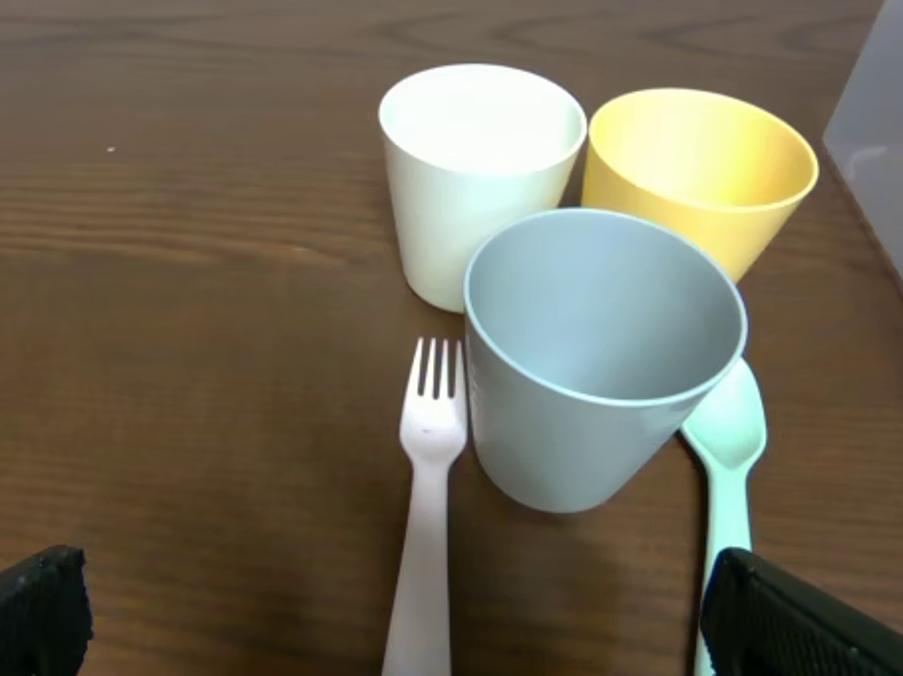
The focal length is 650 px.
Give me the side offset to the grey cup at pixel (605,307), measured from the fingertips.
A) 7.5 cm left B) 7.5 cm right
B) 7.5 cm right
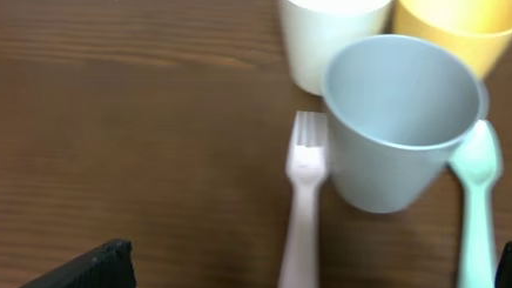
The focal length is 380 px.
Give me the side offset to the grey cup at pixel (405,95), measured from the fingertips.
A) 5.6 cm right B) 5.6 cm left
A) 5.6 cm right
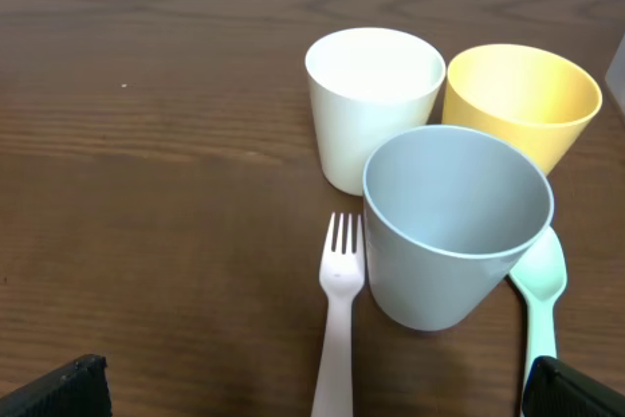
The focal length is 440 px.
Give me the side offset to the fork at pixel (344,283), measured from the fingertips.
1.9 cm right
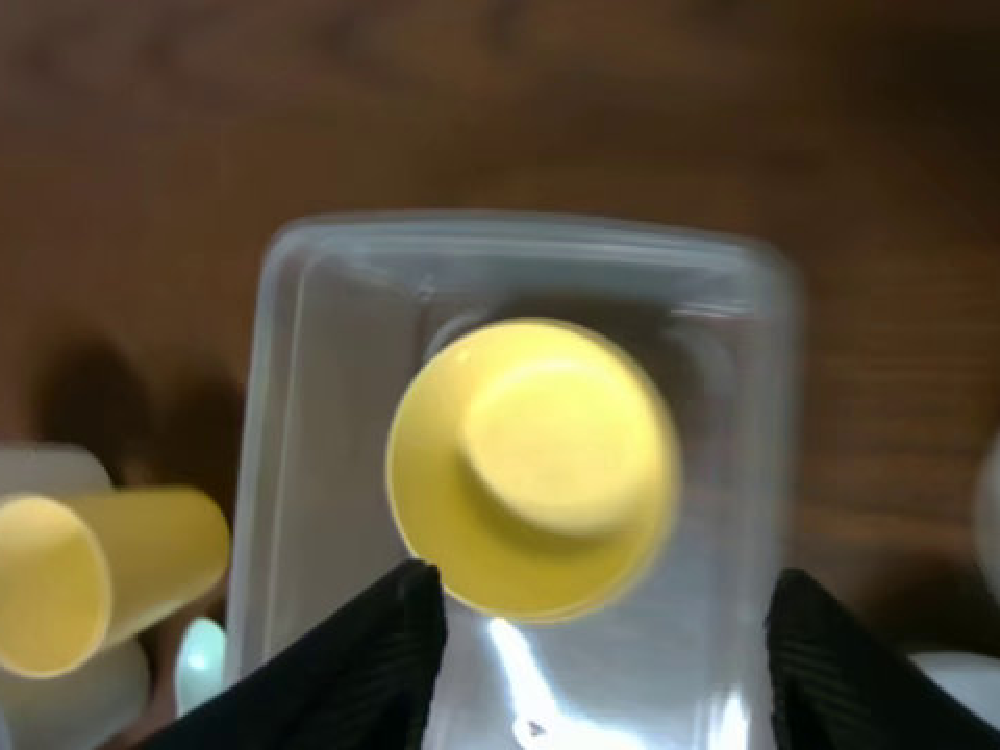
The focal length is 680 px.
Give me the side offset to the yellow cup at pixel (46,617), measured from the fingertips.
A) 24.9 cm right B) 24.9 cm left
B) 24.9 cm left
